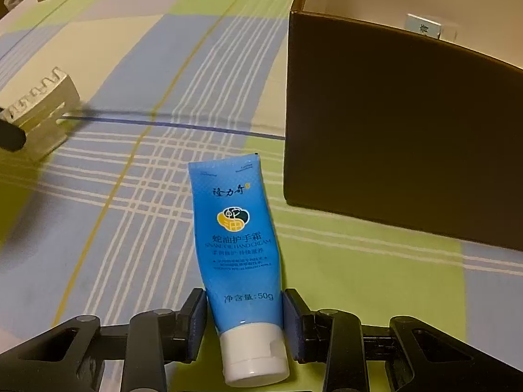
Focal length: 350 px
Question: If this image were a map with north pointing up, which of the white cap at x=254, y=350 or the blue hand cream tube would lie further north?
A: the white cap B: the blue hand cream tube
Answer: B

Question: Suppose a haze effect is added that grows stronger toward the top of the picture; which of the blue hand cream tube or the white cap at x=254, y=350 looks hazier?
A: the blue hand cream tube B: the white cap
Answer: A

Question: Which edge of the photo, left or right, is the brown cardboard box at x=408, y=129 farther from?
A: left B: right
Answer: A

